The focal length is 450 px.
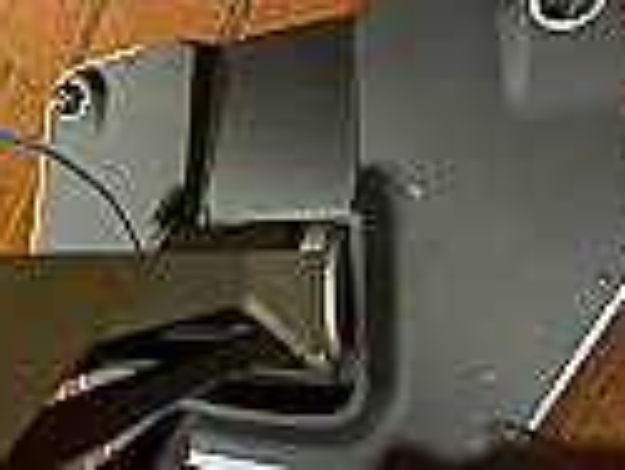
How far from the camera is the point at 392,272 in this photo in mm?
390

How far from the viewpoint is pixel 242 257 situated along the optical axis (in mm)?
254

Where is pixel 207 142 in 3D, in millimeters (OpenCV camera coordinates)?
(-121, -107, 511)

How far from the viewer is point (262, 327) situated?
0.913 feet

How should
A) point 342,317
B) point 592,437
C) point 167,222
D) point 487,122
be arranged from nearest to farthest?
point 342,317, point 487,122, point 167,222, point 592,437

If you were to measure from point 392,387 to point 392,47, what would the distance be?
0.990 feet

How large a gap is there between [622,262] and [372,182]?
195 mm

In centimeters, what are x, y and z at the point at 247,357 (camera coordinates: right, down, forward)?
(-3.9, 7.2, 26.5)

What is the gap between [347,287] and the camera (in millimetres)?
386

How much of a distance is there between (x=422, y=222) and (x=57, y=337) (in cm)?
31.2

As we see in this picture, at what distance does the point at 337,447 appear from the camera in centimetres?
38.0

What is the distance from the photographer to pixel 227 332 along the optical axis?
27.3 centimetres

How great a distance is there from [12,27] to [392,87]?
0.973m

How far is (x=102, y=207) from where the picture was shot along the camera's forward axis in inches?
20.16

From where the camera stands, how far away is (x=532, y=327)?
0.364 meters

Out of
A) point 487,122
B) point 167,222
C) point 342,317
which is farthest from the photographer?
point 167,222

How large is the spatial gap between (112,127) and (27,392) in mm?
463

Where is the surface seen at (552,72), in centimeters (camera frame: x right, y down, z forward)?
(19.3, -13.2, 38.4)

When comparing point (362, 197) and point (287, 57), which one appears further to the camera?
point (287, 57)

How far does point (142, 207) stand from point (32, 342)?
390mm

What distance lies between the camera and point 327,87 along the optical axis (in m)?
0.470

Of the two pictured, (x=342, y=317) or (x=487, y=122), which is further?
(x=487, y=122)

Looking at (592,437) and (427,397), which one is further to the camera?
(592,437)
